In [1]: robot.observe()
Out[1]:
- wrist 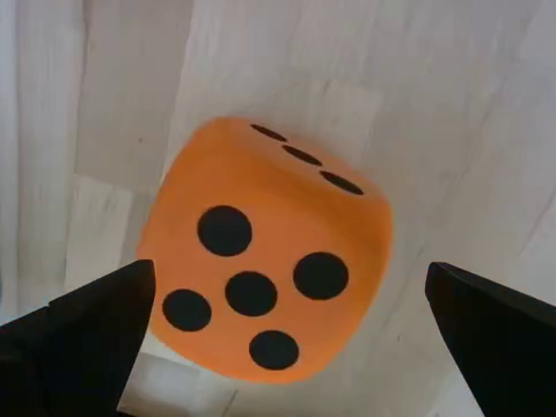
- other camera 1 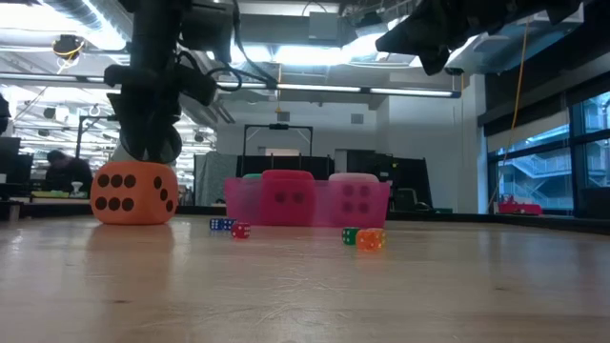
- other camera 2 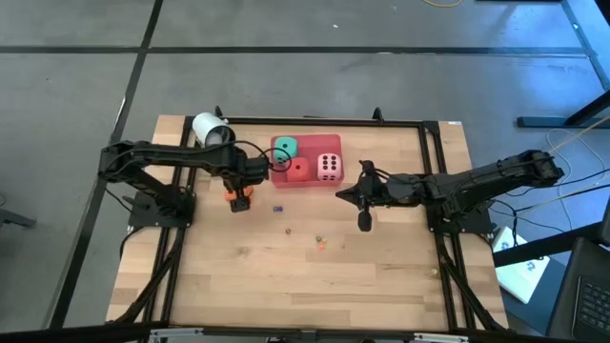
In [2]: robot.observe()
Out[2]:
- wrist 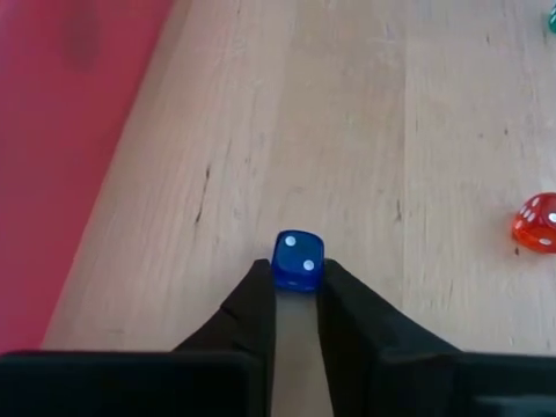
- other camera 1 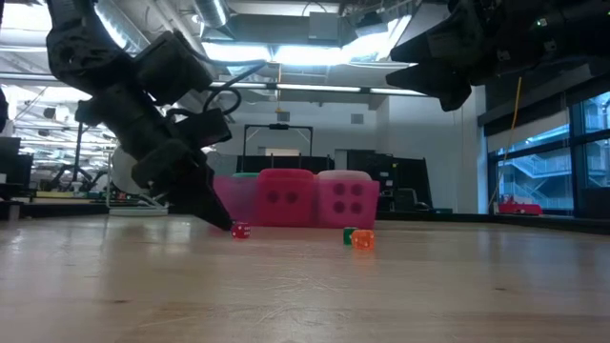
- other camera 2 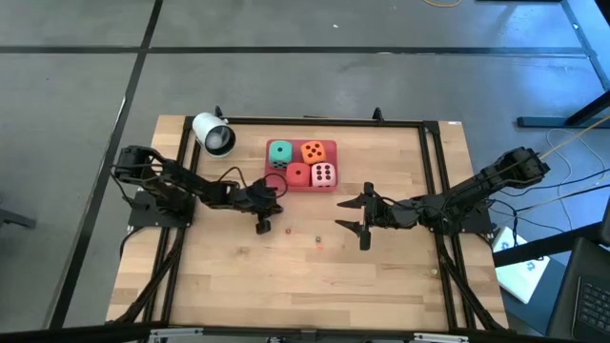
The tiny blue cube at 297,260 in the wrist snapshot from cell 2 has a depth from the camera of 4 inches.
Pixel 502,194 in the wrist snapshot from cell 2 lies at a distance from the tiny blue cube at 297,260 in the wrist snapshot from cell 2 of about 3 inches.
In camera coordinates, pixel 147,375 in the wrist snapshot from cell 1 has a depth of 9 inches.
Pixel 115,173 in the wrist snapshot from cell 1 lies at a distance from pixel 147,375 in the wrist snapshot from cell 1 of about 5 inches.
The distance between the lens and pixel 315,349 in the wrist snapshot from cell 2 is 4 inches.
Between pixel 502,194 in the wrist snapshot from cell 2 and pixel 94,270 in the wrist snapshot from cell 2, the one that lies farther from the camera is pixel 502,194 in the wrist snapshot from cell 2.
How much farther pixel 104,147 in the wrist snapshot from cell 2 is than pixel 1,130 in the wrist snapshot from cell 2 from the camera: 2 inches.
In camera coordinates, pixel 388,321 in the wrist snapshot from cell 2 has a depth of 3 inches.
